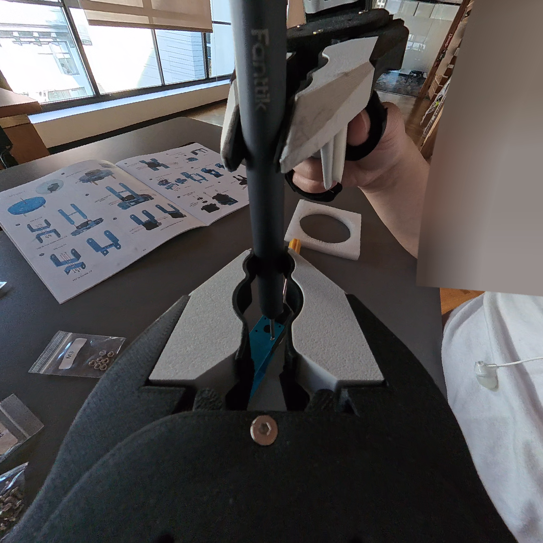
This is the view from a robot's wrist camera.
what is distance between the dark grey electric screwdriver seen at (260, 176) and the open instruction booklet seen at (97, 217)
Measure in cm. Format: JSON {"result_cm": 36.0}
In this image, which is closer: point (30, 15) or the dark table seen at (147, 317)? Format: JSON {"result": "dark table seen at (147, 317)"}
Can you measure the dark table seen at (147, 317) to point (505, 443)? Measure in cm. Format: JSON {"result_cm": 33.1}
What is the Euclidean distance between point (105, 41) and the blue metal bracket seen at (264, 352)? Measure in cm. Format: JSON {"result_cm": 452.2}
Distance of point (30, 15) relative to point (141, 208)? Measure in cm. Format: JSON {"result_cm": 384.0}
